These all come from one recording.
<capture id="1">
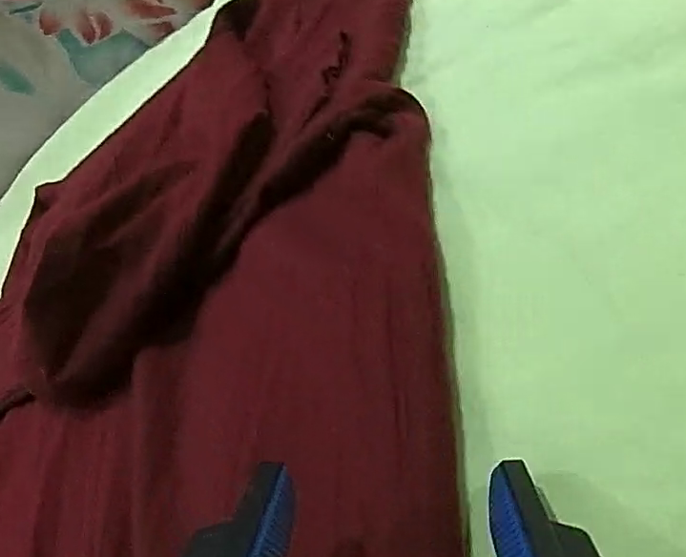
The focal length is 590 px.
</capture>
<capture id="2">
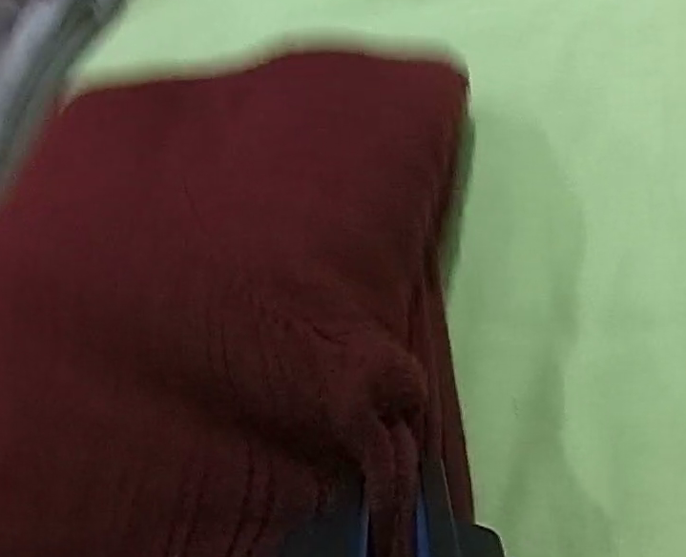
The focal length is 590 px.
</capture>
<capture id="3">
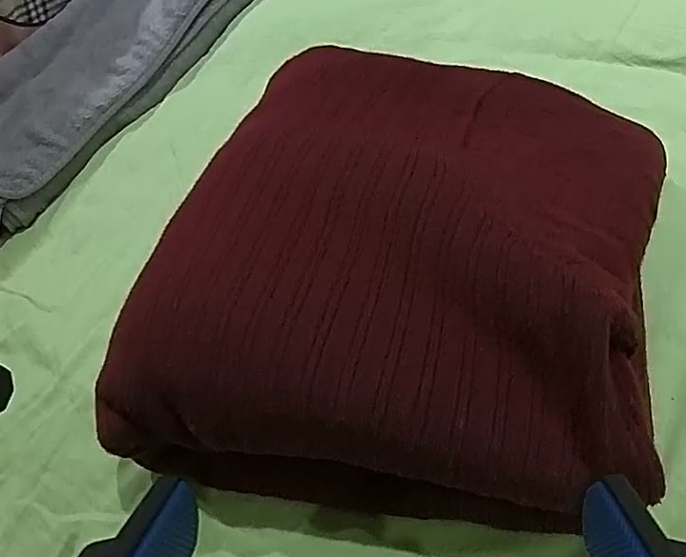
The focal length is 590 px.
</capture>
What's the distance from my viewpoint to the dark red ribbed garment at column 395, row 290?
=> roughly 22 cm
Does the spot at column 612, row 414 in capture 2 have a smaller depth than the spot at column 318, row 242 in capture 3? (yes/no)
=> yes
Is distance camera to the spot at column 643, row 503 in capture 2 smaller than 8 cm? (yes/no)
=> no
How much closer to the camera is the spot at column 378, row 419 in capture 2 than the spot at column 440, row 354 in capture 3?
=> 8 cm
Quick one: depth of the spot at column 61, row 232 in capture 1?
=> roughly 32 cm
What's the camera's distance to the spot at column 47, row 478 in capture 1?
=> roughly 31 cm
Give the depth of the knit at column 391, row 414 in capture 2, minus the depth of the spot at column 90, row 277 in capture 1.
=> -19 cm
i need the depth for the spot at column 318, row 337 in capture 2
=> roughly 13 cm
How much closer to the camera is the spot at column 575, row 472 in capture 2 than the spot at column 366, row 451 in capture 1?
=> 2 cm
